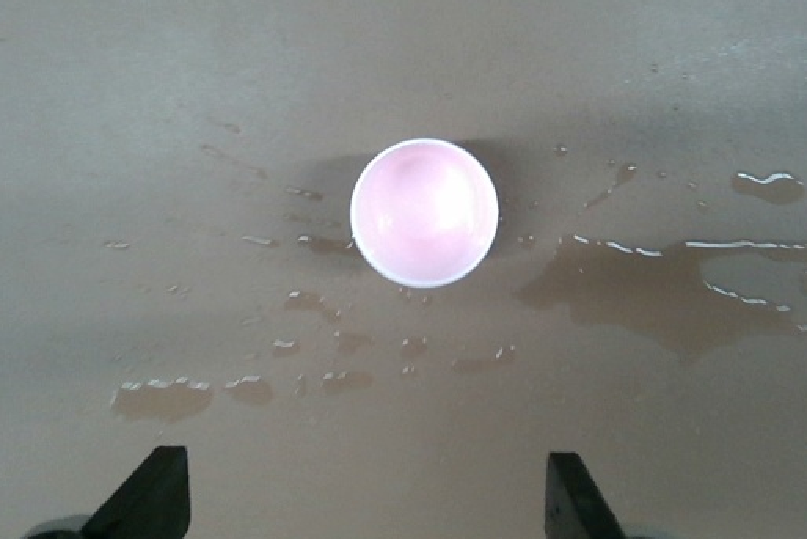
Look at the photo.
depth to the cup @ [424, 212]: 0.393 metres.
TCP lateral offset to the cup @ [424, 212]: 0.021 metres to the right.
Up or down in image to aim the gripper at the cup @ [424, 212]: Up.
